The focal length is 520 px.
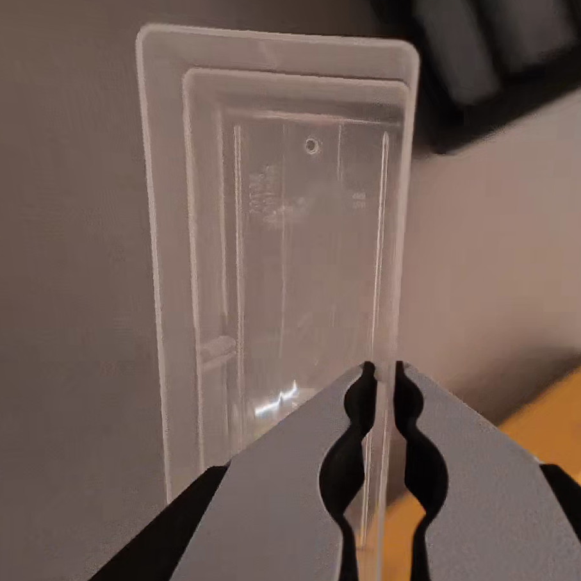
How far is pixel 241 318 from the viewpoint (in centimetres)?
16.1

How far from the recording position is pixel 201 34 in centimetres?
14.4

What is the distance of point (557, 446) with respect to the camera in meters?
0.256

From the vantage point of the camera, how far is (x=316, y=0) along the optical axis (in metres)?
0.298

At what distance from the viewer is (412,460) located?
98 mm

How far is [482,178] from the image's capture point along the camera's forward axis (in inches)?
12.62

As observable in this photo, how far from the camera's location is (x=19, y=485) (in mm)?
252

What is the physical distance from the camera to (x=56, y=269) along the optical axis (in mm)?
262

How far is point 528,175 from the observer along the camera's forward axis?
330 mm
